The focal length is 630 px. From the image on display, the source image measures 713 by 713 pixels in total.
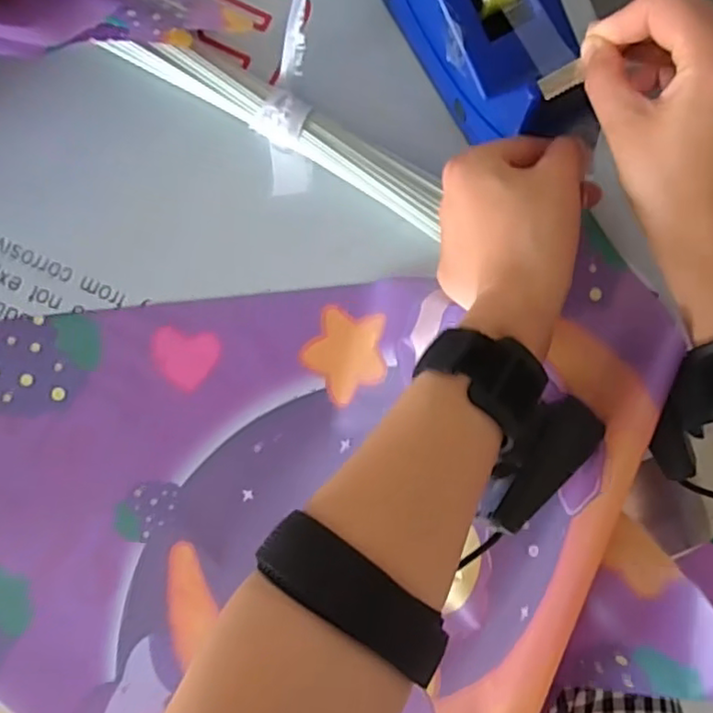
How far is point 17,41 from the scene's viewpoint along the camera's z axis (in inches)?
16.14

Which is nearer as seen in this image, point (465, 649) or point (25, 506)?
point (465, 649)

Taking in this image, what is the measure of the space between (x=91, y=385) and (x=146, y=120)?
169 millimetres

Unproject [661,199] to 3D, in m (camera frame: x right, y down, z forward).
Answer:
(0.138, -0.070, 0.268)

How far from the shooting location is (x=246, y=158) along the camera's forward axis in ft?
1.398

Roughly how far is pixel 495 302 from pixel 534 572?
13.6cm

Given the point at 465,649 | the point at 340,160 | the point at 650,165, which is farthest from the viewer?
the point at 340,160

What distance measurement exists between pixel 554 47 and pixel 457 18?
5.7 centimetres

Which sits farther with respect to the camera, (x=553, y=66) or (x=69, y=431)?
(x=69, y=431)

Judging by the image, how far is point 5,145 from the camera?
0.455 m

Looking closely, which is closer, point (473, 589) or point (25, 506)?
point (473, 589)

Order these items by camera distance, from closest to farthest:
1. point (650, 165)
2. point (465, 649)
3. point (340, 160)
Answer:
point (650, 165) → point (465, 649) → point (340, 160)

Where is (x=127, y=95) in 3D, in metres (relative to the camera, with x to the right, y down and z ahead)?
(-0.135, -0.160, 0.445)

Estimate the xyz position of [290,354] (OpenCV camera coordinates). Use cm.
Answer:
(-3.6, 0.1, 41.3)

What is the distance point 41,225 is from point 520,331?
12.87 inches

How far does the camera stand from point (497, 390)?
0.247m

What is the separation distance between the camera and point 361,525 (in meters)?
0.216

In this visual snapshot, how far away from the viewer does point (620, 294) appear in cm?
30.7

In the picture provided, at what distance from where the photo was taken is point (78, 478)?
1.377 feet

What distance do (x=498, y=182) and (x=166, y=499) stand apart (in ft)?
0.902

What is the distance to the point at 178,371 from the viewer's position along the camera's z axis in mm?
420

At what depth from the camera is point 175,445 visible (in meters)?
0.415

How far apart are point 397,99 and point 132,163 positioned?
0.600 ft
